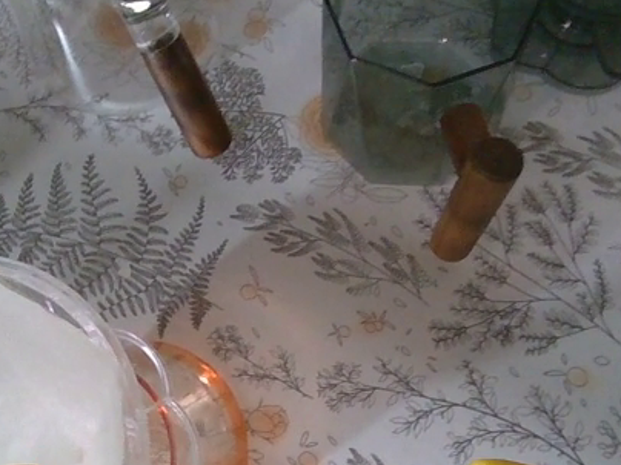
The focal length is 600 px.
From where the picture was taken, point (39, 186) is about 33.1 cm away.
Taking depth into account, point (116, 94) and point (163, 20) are 11.3 cm apart.
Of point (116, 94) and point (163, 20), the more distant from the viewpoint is point (116, 94).
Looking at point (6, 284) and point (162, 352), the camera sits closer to point (6, 284).
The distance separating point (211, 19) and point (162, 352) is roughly 19.8 cm.
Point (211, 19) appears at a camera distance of 35.8 cm.
